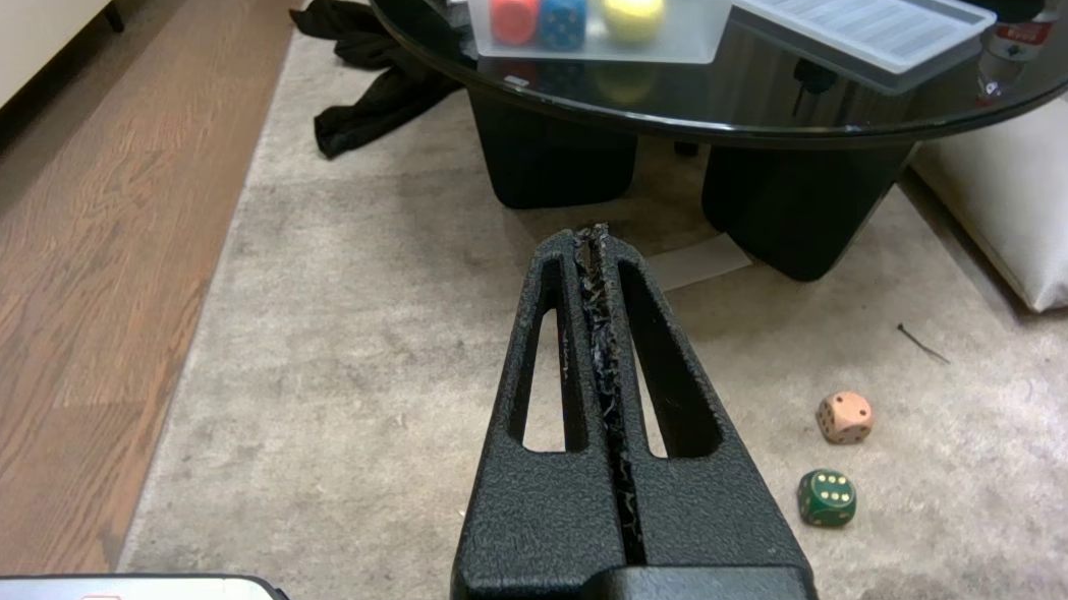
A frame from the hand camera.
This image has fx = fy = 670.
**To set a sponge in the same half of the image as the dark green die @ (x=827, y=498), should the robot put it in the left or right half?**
Right.

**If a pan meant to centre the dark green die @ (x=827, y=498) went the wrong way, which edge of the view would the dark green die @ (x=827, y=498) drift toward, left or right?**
Right.

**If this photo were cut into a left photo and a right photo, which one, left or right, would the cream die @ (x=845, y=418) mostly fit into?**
Right.

